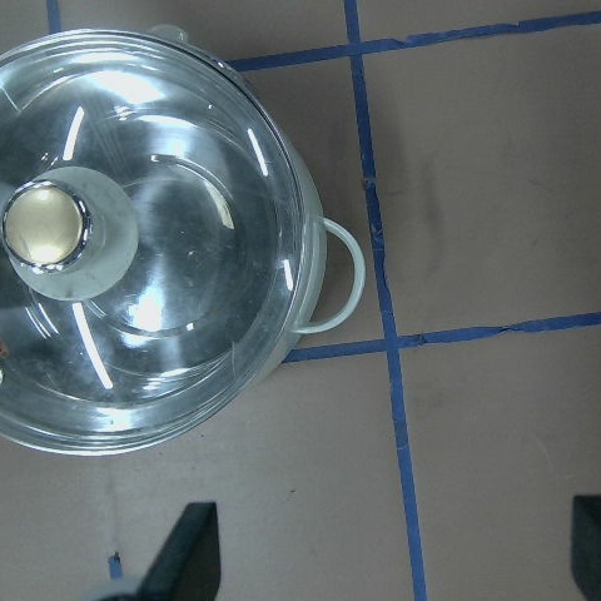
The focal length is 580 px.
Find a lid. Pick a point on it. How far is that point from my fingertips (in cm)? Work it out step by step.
Where the fingertips would meet: pixel (390, 510), depth ≈ 16.0 cm
Lid: pixel (124, 207), depth ≈ 30.4 cm
Forward = object depth - fingertip depth = 30.4 - 16.0 = 14.4 cm
Right of the fingertips ≈ -12.8 cm
Down from the fingertips ≈ -10.6 cm
Straight-line distance = √(forward² + right² + down²) = √(14.4² + (-12.8)² + (-10.6)²) = 22.0 cm
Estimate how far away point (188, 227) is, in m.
0.395
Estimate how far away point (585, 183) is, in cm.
46.4
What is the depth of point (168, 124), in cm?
38.8
